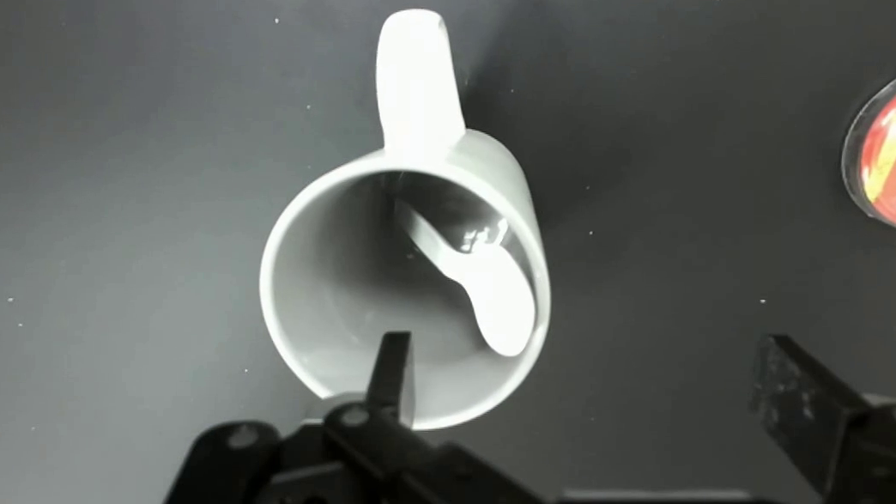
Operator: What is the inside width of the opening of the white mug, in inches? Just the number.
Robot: 3.1
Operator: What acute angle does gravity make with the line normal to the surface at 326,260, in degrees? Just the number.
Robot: 90
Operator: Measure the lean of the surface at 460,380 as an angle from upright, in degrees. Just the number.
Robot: 3
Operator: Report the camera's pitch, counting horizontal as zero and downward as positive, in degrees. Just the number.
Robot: 69
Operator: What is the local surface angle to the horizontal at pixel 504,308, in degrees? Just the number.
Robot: 57
